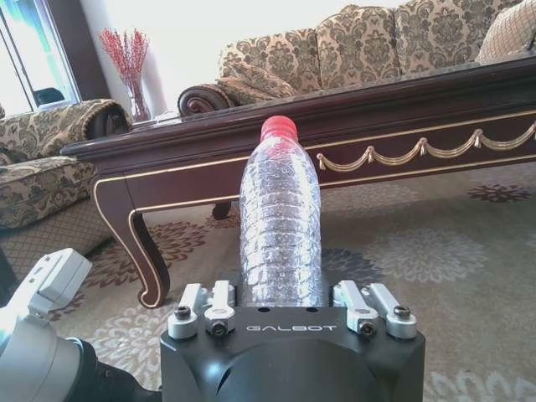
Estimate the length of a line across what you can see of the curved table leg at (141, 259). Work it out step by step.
Physical size ≈ 40.3 cm
Edges: (106, 179), (162, 304)
Apparent size = √((162 - 106)² + (304 - 179)²) = 137 px
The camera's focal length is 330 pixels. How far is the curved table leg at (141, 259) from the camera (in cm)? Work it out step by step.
Depth = focal length · physical size / apparent size = 330 · 40.3 / 137 = 97.1 cm
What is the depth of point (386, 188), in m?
1.59
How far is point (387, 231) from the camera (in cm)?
117.9
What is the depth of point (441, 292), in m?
0.81
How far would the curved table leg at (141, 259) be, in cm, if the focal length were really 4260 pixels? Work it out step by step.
Depth = focal length · physical size / apparent size = 4260 · 40.3 / 137 = 1253.1 cm
